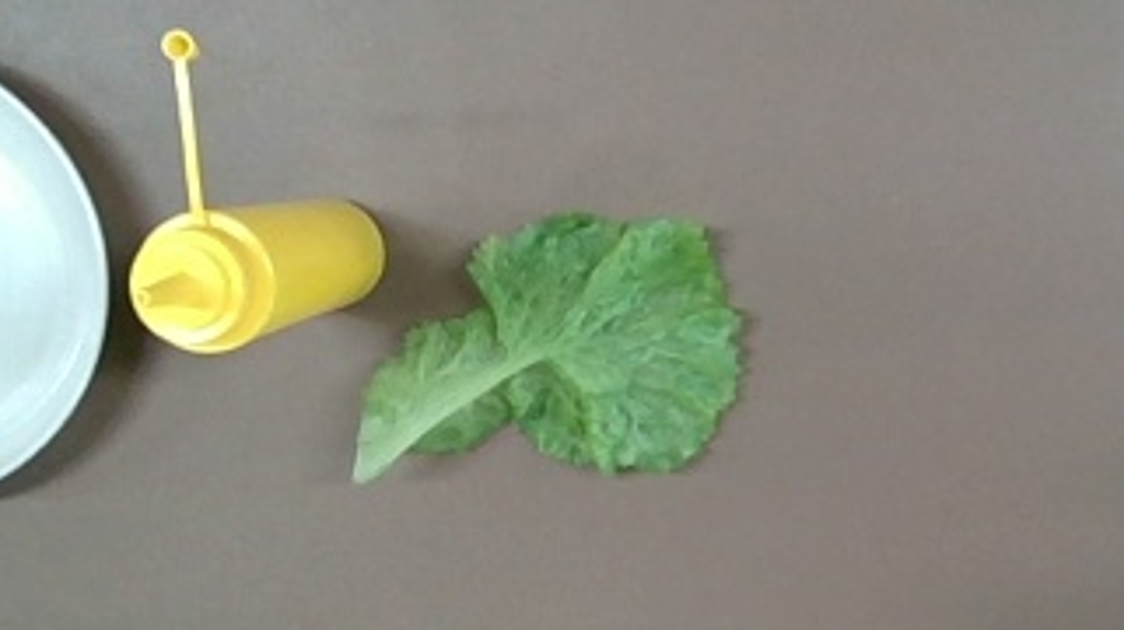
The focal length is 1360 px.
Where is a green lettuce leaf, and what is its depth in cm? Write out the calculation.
Pixel: (600, 344)
Edges: (396, 350), (735, 338)
Size in the image = √((735 - 396)² + (350 - 338)²) = 339 px
Real size ≈ 14.4 cm
Depth = focal length × real size / size in the image = 1360 × 14.4 / 339 = 57.8 cm
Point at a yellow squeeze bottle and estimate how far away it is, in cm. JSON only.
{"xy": [218, 274], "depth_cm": 43.5}
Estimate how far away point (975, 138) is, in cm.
57.7
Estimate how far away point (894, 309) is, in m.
0.586
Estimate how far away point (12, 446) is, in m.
0.577
